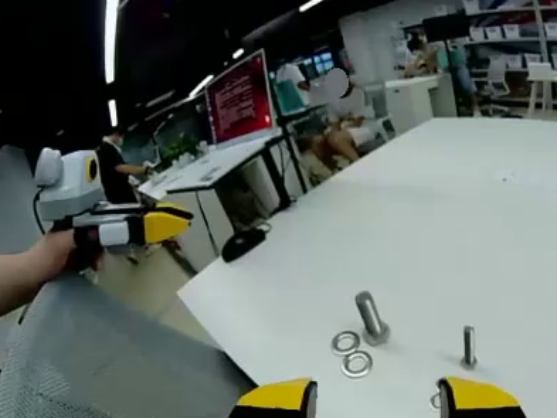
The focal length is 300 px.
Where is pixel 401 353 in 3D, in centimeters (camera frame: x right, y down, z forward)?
(12.8, 15.6, 27.6)

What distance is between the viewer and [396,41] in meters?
4.719

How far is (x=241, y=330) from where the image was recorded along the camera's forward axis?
0.430m

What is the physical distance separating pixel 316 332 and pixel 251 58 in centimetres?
74.4

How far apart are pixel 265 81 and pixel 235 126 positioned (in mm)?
205

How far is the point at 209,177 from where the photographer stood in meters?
0.732

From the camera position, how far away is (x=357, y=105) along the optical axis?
255.2 centimetres

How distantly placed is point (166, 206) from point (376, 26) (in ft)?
19.734

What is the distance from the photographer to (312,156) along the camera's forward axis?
2.935m

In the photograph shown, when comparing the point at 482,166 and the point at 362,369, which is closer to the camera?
the point at 362,369

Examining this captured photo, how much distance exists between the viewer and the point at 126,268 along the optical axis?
3.733m

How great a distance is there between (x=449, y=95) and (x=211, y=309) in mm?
4021

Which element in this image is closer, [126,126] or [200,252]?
[200,252]

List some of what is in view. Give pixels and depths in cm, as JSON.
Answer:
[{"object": "thick bolt", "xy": [372, 316], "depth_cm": 30.9}, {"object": "thinner threaded stud", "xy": [468, 345], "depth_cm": 21.0}]

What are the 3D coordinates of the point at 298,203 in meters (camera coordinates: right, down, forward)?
(0.053, -0.015, 0.798)

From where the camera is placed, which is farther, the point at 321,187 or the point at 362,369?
the point at 321,187

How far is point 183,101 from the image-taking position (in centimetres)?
497.2

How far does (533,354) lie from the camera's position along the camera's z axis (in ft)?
0.614
